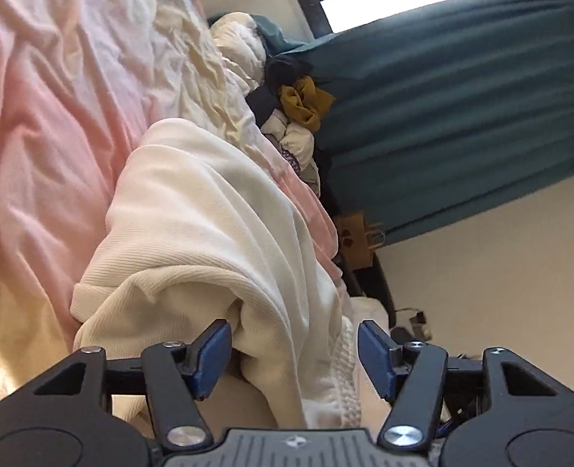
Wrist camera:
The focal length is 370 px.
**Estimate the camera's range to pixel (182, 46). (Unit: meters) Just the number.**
0.48

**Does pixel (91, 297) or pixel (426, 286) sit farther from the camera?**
pixel (426, 286)

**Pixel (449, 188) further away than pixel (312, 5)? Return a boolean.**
True

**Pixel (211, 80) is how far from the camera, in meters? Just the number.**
0.57

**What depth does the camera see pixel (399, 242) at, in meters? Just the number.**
2.33

